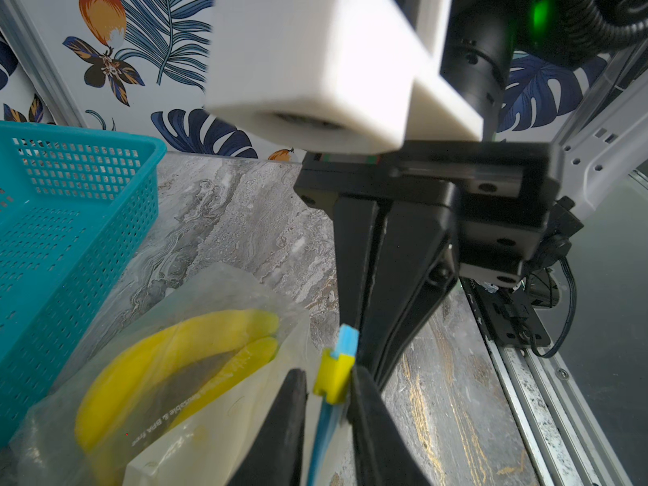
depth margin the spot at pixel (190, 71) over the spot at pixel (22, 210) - 94 millimeters.
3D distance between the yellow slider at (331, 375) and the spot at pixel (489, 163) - 94 millimeters.
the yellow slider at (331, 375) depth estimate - 90 millimeters.
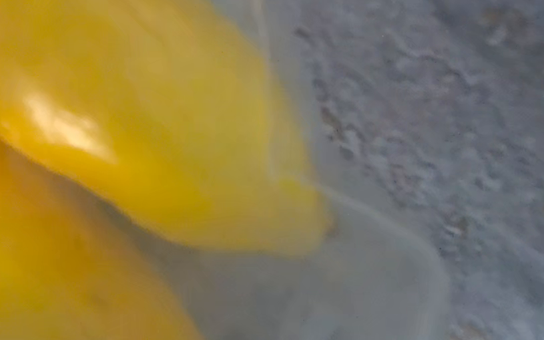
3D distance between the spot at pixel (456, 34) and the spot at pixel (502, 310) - 57 millimeters.
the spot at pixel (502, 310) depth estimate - 114 millimeters.
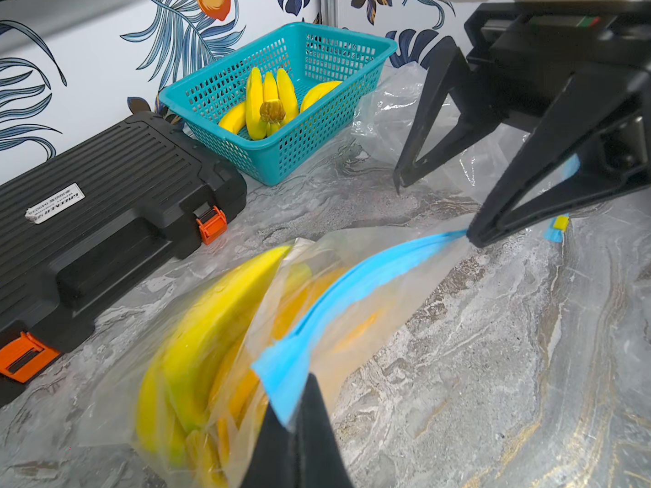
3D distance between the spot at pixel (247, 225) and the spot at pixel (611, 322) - 418 millimeters.
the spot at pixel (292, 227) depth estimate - 425 millimeters.
